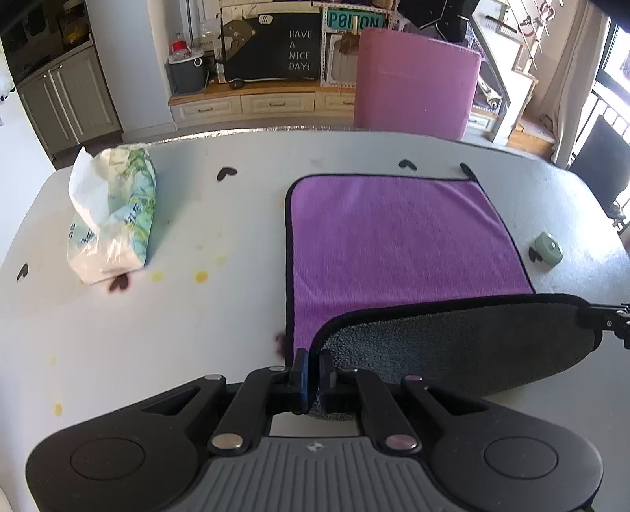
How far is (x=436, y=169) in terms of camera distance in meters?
0.39

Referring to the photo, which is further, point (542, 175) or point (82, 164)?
point (542, 175)

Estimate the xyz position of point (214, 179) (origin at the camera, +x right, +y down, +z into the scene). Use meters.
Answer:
(-0.131, -0.142, 0.356)

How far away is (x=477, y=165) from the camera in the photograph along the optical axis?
1.337ft

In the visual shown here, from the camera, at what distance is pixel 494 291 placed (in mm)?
283

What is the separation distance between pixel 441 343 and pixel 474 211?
259 millimetres

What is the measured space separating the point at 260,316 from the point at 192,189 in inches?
8.13

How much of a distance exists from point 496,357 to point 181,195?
38.3 cm

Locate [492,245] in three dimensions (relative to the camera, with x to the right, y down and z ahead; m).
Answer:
(0.223, -0.051, 0.315)

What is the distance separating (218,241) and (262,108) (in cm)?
177.1

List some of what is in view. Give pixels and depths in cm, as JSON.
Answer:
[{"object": "white table", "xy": [197, 339], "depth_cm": 25.0}, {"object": "tissue pack", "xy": [114, 221], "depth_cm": 23.5}, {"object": "purple towel", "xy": [402, 236], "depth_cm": 31.2}]

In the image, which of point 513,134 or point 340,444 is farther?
point 513,134

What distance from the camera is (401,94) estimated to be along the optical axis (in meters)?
1.36

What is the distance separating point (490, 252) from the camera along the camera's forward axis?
0.31 metres

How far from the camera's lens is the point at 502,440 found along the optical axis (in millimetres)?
53

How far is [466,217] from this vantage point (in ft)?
1.10

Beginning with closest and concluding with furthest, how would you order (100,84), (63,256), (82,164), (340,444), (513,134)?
(340,444), (82,164), (63,256), (100,84), (513,134)

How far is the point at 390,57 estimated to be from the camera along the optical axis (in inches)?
46.28
